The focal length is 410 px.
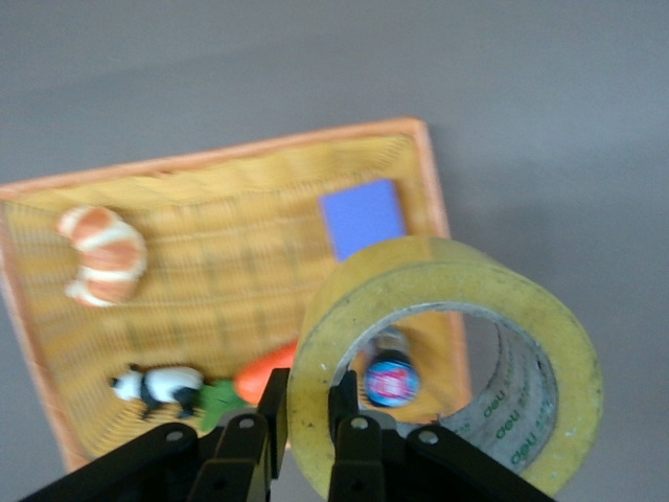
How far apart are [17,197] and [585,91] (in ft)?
1.773

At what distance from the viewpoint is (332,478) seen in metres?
0.088

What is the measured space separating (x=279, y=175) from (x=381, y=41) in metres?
0.161

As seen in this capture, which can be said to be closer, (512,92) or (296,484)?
(512,92)

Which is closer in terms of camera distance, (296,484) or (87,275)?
(87,275)

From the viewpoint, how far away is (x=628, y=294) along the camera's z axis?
1.376ft

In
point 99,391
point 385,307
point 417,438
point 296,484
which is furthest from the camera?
point 296,484

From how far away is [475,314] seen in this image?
5.41 inches

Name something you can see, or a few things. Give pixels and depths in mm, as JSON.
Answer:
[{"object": "croissant", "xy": [104, 254], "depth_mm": 370}]

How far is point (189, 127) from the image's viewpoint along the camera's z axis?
15.80 inches

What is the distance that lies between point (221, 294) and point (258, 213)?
0.094 metres

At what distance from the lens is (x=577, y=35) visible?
0.381 m

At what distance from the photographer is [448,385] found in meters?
0.379

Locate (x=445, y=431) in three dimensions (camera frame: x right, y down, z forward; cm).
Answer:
(3.0, 4.9, 11.2)

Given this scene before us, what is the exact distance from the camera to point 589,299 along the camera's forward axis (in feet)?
1.381

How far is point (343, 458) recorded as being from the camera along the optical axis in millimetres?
101

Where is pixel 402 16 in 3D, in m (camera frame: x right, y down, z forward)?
(0.062, -0.227, 0.382)

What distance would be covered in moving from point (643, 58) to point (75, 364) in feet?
2.079
